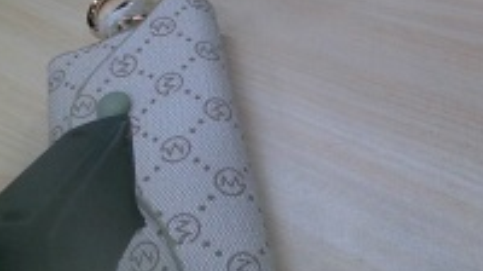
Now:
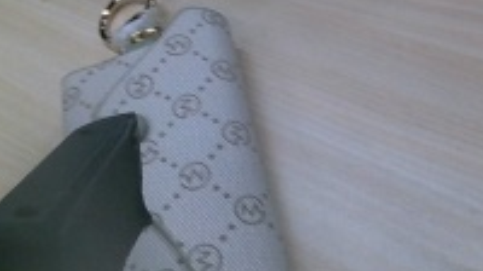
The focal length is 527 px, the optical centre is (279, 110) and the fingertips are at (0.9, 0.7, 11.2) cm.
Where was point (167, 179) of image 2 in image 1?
[148, 153]
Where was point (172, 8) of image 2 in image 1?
out of view
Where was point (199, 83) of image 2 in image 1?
[182, 62]
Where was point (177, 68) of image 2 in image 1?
[161, 49]
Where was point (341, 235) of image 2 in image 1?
[322, 211]
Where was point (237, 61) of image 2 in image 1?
[221, 44]
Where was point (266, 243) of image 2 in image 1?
[246, 213]
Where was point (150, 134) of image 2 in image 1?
[133, 110]
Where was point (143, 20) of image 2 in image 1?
[130, 8]
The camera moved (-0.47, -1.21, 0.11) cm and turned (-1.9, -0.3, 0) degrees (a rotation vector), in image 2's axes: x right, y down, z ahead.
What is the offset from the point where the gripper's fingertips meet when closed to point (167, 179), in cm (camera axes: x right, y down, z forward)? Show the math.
Same point in image 1: (148, 153)
Lens distortion: small
Without the rotation = (148, 153) rotated by (1.9, 0.3, 0) degrees = (151, 135)
Shift in y = 135 - 179 = -44 px
Pixels from centre = 135 - 110 = 25 px
Depth = (focal length · move down - pixels from centre · move ahead) / shift = (527 · (-1.21) - 25 · 0.11) / (-44) = (-637.67 - 2.75) / (-44) = -640.42 / (-44) = 14.6 cm
Right of the camera = (x - centre x) · depth / focal length = (167 - 279) · 14.6 / 527 = -3.1 cm
Down from the camera = (y - centre y) · depth / focal length = (179 - 110) · 14.6 / 527 = 1.9 cm
From the fingertips = (right, down, depth) - fingertips = (-3.1, 1.9, 14.6) - (0.9, 0.7, 11.2) = (-4.0, 1.2, 3.4) cm
Between the fingers? no
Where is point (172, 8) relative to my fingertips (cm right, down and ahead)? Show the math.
Same point in image 1: out of view, so can't triangulate
Depth ≈ 21.7 cm
Right of the camera = (x - centre x) · depth / focal length = (172 - 279) · 21.7 / 527 = -4.4 cm
Down from the camera = (y - centre y) · depth / focal length = (8 - 110) · 21.7 / 527 = -4.2 cm
From the fingertips = (right, down, depth) - fingertips = (-4.4, -4.2, 21.7) - (0.9, 0.7, 11.2) = (-5.3, -4.9, 10.5) cm
Between the fingers? no
